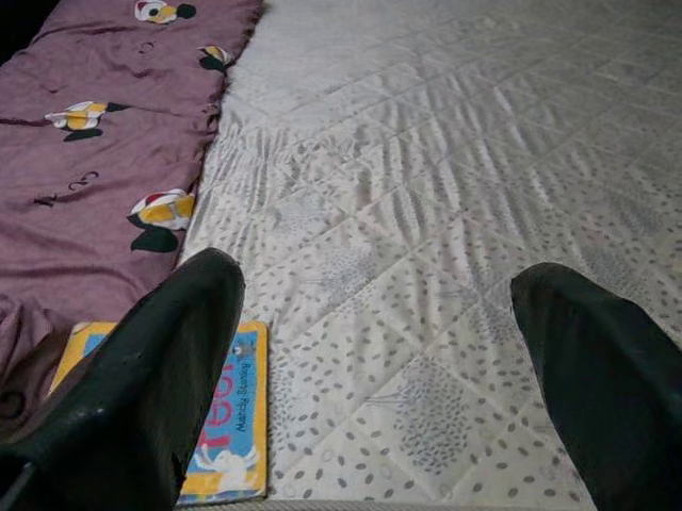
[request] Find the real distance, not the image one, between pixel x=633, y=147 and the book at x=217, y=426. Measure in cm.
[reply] About 70.4 cm.
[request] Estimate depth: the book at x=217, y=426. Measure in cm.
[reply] It's 37.0 cm away.
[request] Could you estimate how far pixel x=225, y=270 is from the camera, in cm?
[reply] It's about 9.3 cm away.
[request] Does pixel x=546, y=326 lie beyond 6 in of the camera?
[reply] No
